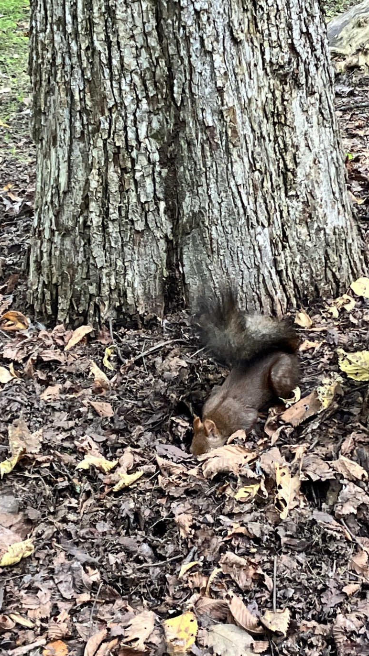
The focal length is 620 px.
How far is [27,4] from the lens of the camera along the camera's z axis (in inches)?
368

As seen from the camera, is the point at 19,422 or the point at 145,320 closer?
the point at 19,422

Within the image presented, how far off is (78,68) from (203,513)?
7.62 ft

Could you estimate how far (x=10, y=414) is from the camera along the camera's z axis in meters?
3.26

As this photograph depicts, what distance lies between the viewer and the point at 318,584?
7.78 feet

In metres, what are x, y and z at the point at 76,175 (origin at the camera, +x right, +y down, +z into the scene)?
(-0.61, -0.86, 3.50)

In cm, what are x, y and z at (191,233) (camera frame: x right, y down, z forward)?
(4, -54, 354)

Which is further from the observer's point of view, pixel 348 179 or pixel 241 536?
pixel 348 179

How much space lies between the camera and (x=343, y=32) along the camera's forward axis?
7076mm

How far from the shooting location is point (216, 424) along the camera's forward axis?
3.48m

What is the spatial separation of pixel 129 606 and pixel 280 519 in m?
0.71

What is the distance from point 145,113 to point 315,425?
72.6 inches

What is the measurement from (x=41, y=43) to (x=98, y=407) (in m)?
1.97

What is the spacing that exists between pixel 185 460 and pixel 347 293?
1507mm

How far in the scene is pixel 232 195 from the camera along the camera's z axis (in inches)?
134

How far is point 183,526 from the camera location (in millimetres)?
2664

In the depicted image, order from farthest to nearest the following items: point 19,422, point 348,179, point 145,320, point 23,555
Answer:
point 348,179, point 145,320, point 19,422, point 23,555

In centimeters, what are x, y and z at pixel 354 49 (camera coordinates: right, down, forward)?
(187, -307, 689)

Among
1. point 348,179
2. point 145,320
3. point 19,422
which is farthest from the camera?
point 348,179

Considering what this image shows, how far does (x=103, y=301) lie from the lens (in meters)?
3.73

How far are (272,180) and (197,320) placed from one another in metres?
0.91

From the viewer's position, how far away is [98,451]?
310cm

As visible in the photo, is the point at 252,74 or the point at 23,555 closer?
the point at 23,555
